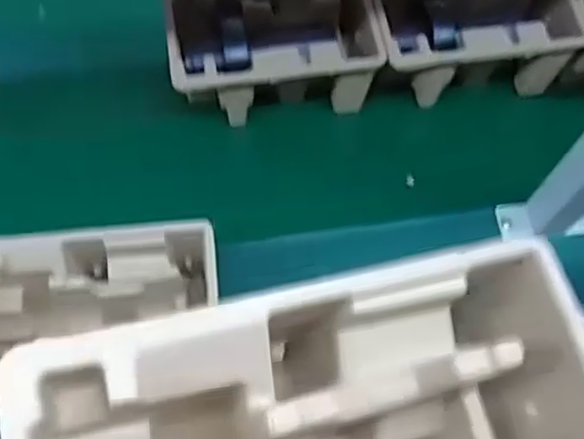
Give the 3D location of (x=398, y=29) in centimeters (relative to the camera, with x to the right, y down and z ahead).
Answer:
(11.9, -21.3, 73.7)

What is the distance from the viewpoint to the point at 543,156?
832mm

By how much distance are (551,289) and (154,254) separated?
39.8 centimetres

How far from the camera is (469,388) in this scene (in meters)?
0.31

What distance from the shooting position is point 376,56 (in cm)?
69.7

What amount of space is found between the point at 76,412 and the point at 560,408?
203 millimetres

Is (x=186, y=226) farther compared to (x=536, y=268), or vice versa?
(x=186, y=226)

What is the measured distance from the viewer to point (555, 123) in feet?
2.67

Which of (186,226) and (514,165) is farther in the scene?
(514,165)

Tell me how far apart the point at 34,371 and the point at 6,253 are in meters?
0.40

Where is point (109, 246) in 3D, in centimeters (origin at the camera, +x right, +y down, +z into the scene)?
(-16.4, 2.4, 59.3)

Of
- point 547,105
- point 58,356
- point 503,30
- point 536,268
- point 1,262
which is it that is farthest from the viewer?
point 547,105

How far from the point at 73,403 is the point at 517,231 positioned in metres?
0.57

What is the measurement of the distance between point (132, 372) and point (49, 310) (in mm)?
418

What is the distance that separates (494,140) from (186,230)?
443 millimetres

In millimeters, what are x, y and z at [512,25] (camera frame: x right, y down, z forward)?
(239, -210, 711)

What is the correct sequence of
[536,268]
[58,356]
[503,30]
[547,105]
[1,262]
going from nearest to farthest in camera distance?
[58,356] → [536,268] → [1,262] → [503,30] → [547,105]

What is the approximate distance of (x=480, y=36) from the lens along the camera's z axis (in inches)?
28.07

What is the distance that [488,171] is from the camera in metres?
0.85

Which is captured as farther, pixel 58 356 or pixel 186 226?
pixel 186 226

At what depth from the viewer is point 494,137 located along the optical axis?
0.84 metres

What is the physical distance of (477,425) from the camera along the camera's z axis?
306 millimetres

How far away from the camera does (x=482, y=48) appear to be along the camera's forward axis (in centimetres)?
70.5
